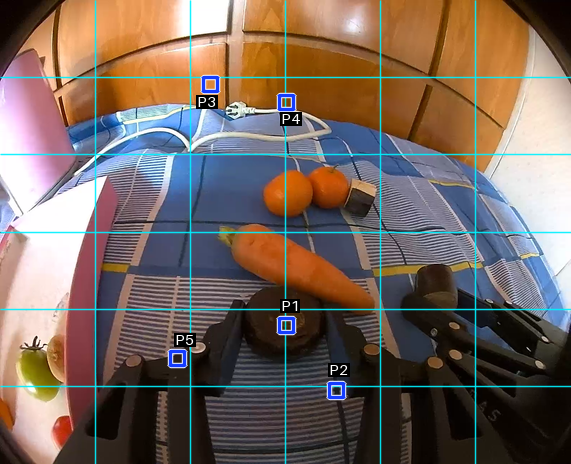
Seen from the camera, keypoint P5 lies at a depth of 67 millimeters.
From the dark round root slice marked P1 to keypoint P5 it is 53 millimeters.
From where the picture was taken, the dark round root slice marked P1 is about 101 millimeters away.
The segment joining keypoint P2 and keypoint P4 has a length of 401 millimeters.
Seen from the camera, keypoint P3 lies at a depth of 278 millimeters.
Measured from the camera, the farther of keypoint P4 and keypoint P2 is keypoint P4.
